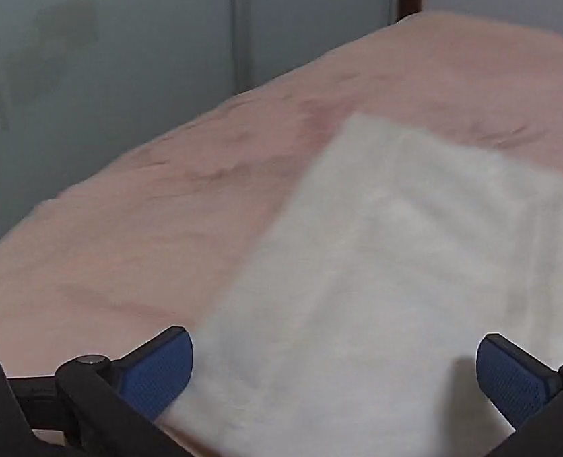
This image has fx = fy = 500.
Measured from the camera, the spot at pixel (50, 94) is 25.3 inches away.
In the real scene, the spot at pixel (177, 155) and the spot at pixel (87, 385) are separated by 10.1 inches, point to point.
From the viewpoint of this photo, the spot at pixel (203, 284) is 9.2 inches away.
Along the viewing axis, the spot at pixel (168, 106) lies beyond the spot at pixel (48, 46) by 9.1 inches.
Measured from the camera, the farther of the spot at pixel (177, 155) and the spot at pixel (87, 385) is the spot at pixel (177, 155).
The camera's distance to the spot at pixel (121, 235) comes out to 10.3 inches.
